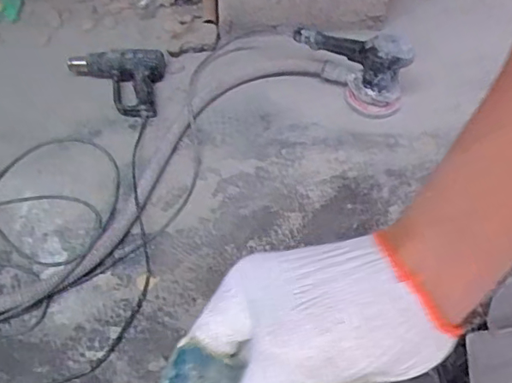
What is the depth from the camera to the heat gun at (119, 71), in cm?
124.8
